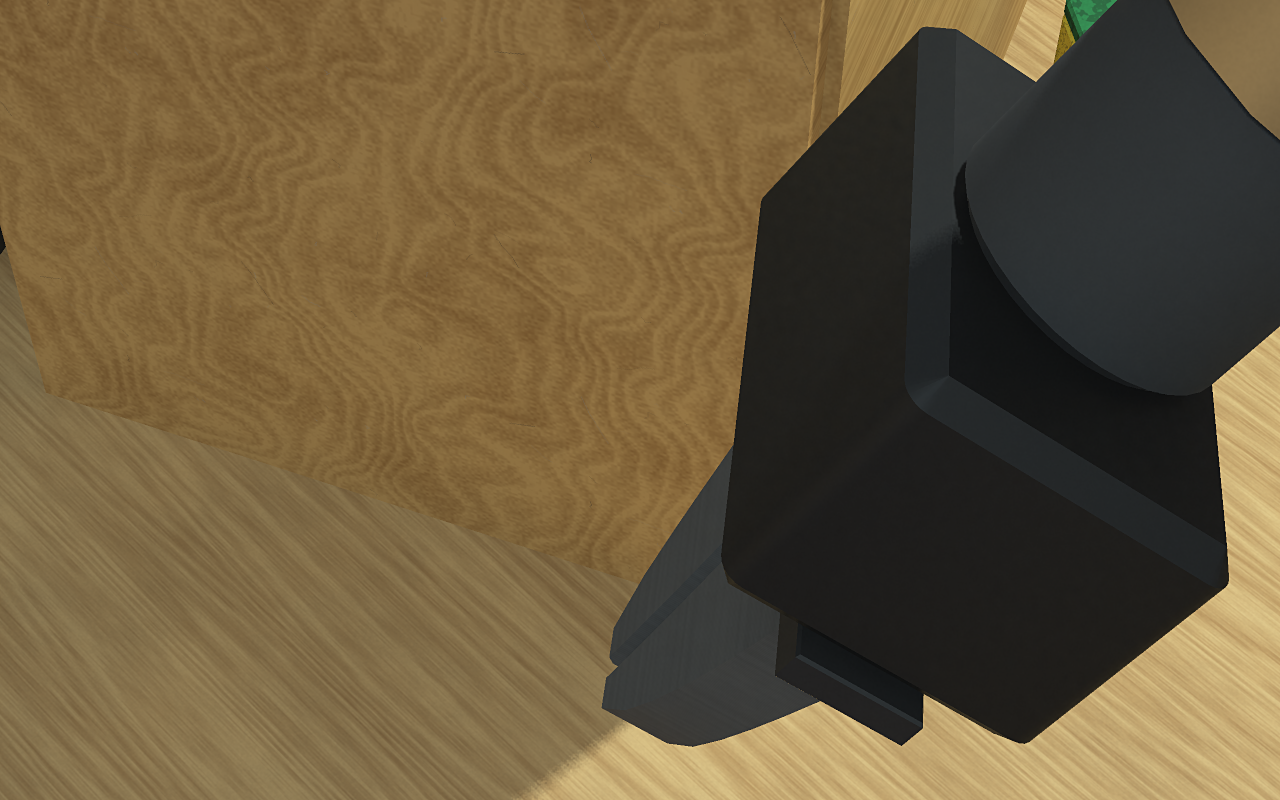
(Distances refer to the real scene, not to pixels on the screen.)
Input: distance the spot at (999, 292) and the spot at (865, 173)
Output: 4.1 cm
Input: In this image, is the spot at (418, 165) over 30 cm away from the camera? Yes or no?
Output: yes
Input: How far from the camera would you say the spot at (167, 118) is?
Output: 60.7 cm
Input: Is the gap between the camera and the spot at (993, 752) smaller than 100 cm? Yes or no?
Output: yes
